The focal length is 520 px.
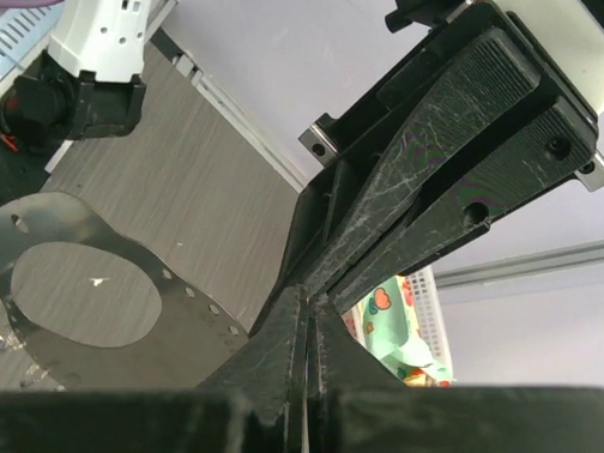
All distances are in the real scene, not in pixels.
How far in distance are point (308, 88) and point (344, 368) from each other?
0.759 meters

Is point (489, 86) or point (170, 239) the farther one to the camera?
point (170, 239)

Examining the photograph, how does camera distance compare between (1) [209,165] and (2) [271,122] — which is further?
(2) [271,122]

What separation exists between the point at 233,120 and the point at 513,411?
789mm

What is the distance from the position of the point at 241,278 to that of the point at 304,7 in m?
0.379

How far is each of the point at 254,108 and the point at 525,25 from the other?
28.72 inches

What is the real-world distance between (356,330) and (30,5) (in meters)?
0.559

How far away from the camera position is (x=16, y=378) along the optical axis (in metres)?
0.481

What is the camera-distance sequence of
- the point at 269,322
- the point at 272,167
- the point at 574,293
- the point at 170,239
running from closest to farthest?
the point at 269,322, the point at 170,239, the point at 272,167, the point at 574,293

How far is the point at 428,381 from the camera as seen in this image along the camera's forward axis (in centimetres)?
79.3

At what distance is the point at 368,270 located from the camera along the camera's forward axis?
16.9 cm

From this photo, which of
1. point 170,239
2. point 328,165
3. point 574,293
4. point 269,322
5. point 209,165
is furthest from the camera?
point 574,293

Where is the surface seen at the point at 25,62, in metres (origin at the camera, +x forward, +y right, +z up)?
(0.559, -0.292, 0.173)

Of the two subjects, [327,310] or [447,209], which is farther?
[447,209]

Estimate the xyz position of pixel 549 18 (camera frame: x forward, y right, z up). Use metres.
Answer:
(0.162, 0.078, 0.066)

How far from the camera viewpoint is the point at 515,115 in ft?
0.538

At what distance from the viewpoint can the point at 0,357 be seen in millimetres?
476

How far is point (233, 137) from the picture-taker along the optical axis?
0.782 metres

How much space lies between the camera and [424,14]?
248 mm

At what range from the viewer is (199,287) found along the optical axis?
0.664 m

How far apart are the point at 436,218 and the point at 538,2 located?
0.245 ft

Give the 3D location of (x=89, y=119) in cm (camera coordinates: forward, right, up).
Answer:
(45.4, -18.3, 9.2)

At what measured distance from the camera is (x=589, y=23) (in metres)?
0.160
